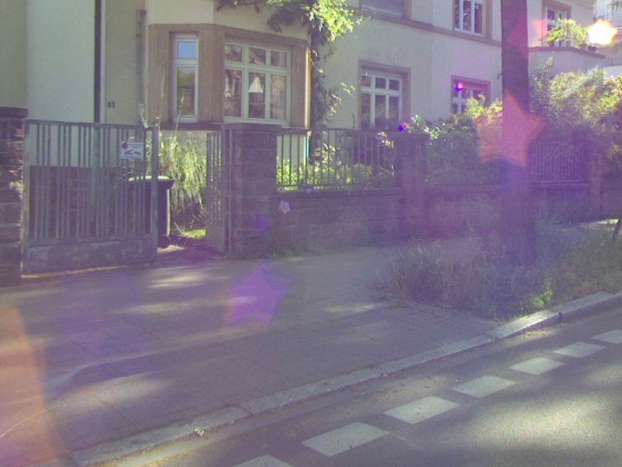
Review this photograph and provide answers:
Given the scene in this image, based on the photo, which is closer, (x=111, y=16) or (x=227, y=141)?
(x=227, y=141)

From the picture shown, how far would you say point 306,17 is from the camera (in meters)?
14.4

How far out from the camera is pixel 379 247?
10419mm

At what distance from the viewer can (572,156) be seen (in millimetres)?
15490

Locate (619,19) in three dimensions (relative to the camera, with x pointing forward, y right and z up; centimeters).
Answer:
(3986, 1881, 1248)

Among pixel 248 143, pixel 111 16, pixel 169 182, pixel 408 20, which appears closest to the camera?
pixel 248 143

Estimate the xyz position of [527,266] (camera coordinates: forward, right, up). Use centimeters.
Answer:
(790, 252, -37)

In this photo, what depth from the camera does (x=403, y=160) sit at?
11.4 meters

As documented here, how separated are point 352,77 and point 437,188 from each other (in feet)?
20.7

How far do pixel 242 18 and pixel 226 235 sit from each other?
19.1 ft

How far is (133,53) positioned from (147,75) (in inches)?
21.7

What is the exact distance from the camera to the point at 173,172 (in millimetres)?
12219

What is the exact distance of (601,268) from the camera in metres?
8.25

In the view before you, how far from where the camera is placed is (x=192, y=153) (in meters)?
12.9

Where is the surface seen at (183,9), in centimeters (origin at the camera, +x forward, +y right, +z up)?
(1306, -250, 420)

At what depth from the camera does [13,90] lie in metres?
16.1

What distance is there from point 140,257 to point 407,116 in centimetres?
1196

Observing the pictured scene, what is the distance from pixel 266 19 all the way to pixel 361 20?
14.2ft

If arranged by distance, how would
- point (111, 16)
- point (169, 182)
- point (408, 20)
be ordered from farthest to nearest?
point (408, 20) → point (111, 16) → point (169, 182)

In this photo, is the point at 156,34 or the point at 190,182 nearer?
the point at 190,182

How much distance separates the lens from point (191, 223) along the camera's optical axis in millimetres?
11932

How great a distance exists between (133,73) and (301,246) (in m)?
5.75

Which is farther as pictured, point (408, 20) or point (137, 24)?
point (408, 20)
